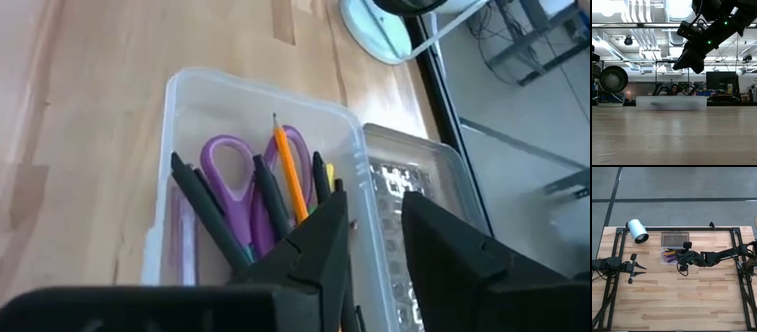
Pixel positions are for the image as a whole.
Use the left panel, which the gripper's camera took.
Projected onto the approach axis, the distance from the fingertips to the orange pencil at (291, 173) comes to 12.3 cm.
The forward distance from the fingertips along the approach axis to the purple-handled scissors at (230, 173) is 11.9 cm.
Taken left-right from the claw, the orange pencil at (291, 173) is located 4.9 cm left.
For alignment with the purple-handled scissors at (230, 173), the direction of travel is left.
